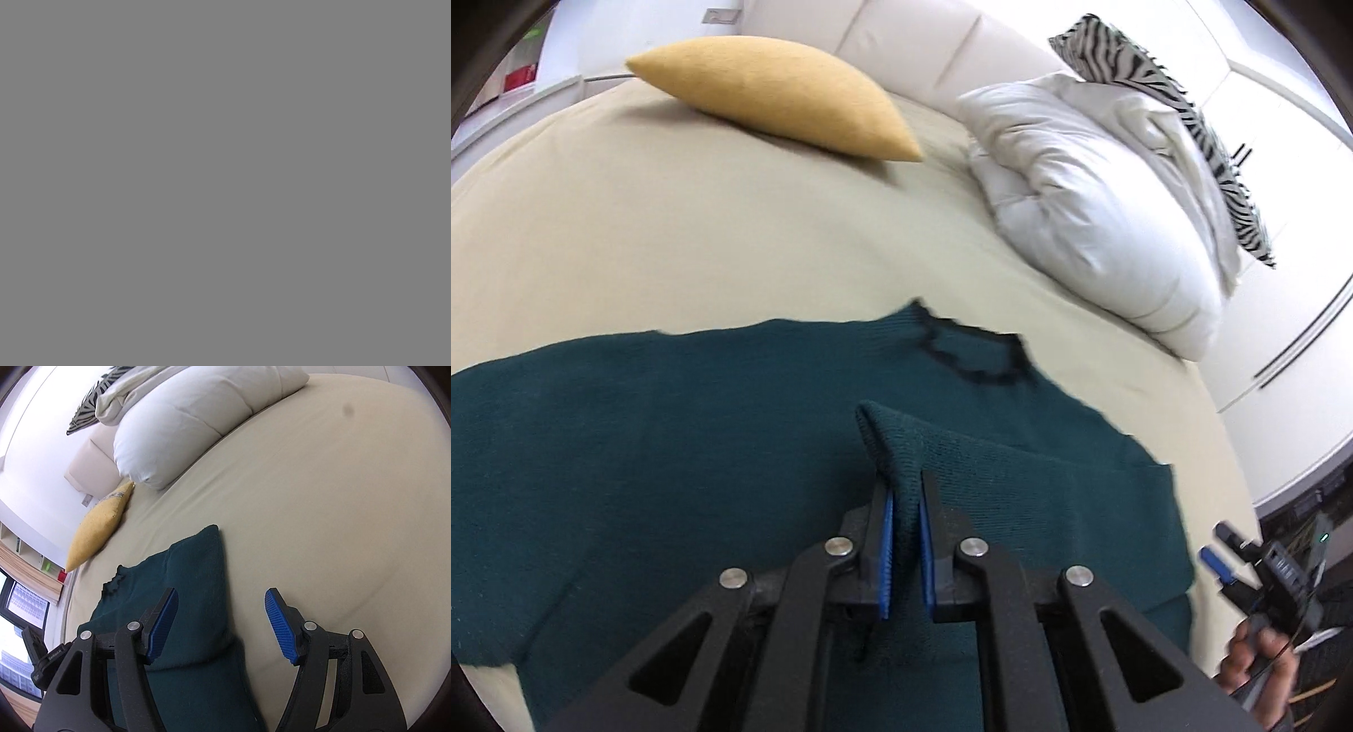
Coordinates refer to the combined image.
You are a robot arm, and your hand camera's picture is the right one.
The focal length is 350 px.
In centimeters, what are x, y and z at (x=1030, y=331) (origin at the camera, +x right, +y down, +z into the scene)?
(12.1, -5.2, 30.8)

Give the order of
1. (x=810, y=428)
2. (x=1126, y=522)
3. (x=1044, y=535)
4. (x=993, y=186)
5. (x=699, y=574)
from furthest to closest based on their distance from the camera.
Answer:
(x=993, y=186) → (x=1126, y=522) → (x=1044, y=535) → (x=810, y=428) → (x=699, y=574)

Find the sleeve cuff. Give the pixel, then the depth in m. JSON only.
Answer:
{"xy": [895, 445], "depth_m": 0.123}

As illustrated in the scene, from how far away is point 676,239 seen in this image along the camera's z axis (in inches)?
7.02

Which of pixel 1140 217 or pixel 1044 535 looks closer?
pixel 1044 535

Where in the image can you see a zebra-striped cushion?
(1174, 96)

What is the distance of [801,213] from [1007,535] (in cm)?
27.8

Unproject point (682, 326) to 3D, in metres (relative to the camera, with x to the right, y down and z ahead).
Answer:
(-0.113, -0.032, 0.151)

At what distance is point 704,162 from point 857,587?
36.2cm

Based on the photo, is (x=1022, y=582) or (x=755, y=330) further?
(x=755, y=330)

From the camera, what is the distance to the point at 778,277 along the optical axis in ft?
0.662

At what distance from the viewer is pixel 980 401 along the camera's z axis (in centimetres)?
21.8

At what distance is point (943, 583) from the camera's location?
69mm

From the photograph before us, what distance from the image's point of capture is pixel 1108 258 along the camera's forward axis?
1.182ft

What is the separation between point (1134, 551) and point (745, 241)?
37.2 cm

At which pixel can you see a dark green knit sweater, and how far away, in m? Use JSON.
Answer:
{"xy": [676, 428], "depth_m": 0.120}

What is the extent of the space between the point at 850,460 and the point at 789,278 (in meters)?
0.125

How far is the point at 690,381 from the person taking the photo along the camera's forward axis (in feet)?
0.442

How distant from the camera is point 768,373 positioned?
15.7cm

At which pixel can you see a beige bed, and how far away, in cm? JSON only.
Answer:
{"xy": [732, 226], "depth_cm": 20.9}

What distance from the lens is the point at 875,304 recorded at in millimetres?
228

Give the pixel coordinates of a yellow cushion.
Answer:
(777, 96)
